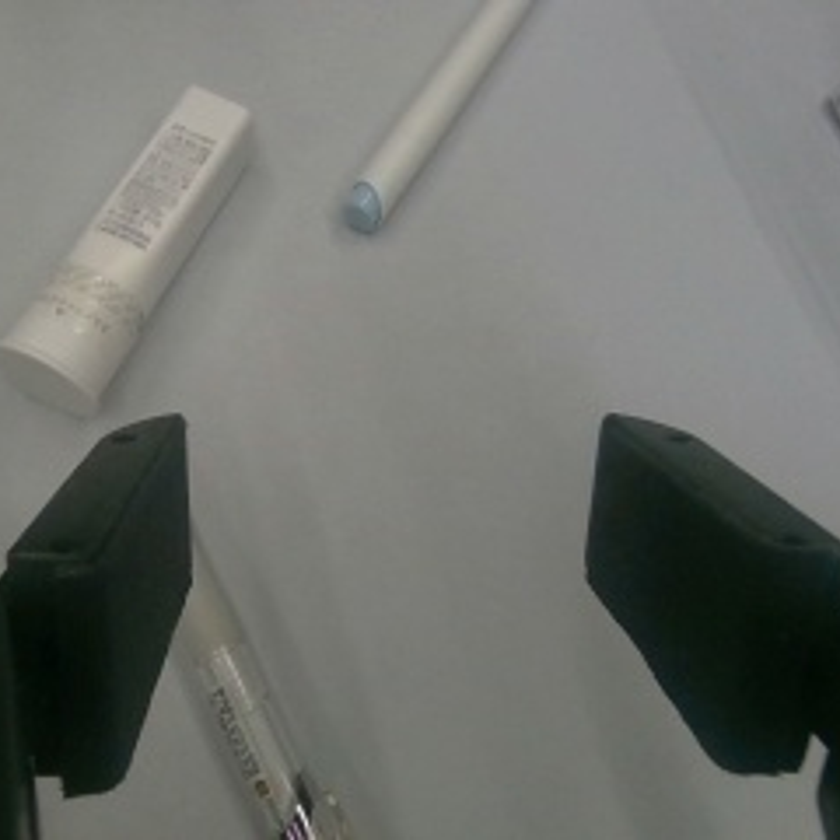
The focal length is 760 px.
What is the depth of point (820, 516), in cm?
20.0
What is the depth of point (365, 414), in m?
0.194
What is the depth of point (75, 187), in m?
0.207
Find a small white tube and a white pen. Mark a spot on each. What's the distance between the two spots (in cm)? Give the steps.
Small white tube: pixel (61, 355), depth ≈ 16.4 cm
White pen: pixel (253, 719), depth ≈ 15.6 cm
Gap across the image ≈ 8.7 cm
Depth gap = 16.4 - 15.6 = 0.8 cm
Straight-line distance = √(gap across the image² + depth gap²) = √(8.7² + 0.8²) = 8.7 cm
